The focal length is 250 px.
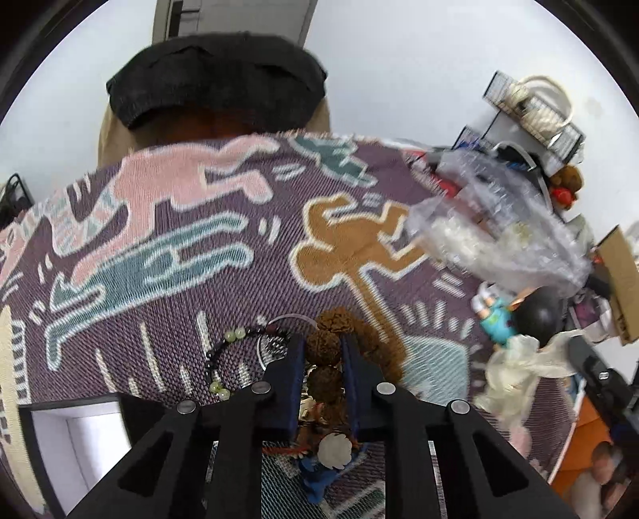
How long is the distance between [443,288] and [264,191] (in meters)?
0.22

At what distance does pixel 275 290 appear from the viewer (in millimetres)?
192

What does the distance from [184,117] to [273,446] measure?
0.55 m

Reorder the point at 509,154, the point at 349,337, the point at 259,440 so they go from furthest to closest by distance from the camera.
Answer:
the point at 509,154, the point at 349,337, the point at 259,440

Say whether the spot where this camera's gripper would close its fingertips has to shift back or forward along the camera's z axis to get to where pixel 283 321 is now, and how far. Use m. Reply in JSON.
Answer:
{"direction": "forward", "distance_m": 0.049}

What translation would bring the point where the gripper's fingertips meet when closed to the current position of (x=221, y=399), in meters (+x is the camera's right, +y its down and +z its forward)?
(-0.066, 0.046, 0.007)

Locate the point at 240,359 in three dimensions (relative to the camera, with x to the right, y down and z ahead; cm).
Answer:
(-5.6, 5.7, 15.7)

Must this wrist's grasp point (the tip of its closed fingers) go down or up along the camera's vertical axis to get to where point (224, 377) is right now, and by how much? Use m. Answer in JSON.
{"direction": "down", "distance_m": 0.033}

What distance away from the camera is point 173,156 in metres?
0.22

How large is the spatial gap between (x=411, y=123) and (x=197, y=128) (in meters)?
0.72

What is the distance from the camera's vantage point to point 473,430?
53mm

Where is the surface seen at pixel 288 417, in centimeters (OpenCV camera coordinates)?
(-1.0, 4.3, 6.7)

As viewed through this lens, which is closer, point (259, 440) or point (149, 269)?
point (259, 440)

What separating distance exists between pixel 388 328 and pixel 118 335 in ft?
0.72

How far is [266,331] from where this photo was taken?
0.561 ft

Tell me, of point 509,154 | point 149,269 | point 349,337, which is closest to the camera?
point 349,337

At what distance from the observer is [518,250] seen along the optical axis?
0.21m

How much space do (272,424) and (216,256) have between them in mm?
162

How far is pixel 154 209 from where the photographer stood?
0.669 ft

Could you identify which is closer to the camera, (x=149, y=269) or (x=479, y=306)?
(x=149, y=269)

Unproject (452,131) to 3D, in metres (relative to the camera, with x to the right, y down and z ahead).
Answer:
(0.426, -0.474, 0.613)

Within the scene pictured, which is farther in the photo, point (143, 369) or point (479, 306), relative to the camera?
point (479, 306)

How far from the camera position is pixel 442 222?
0.26 metres

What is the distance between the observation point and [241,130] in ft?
1.45

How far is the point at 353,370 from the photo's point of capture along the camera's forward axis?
3.48 inches

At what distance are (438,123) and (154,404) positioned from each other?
3.098 ft

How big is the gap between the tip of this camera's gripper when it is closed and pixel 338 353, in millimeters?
14
